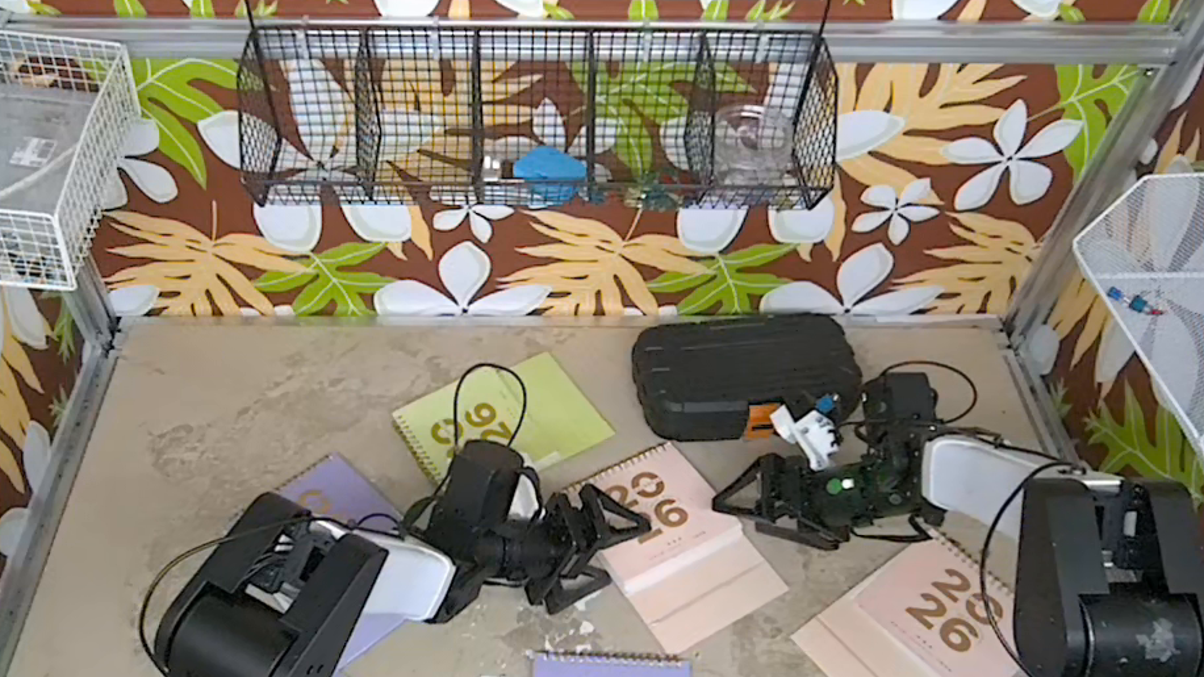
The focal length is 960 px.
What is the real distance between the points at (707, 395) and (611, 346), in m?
0.16
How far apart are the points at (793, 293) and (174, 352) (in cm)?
79.6
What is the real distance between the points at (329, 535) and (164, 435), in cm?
57.7
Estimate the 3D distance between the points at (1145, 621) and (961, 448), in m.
0.21
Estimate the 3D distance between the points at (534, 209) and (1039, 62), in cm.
55.0
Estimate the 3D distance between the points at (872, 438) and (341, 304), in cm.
69.0
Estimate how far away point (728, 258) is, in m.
1.20
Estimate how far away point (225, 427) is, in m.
1.13
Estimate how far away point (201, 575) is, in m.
0.59
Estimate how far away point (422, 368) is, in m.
1.19
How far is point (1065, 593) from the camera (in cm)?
56.8
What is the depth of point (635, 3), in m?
0.94
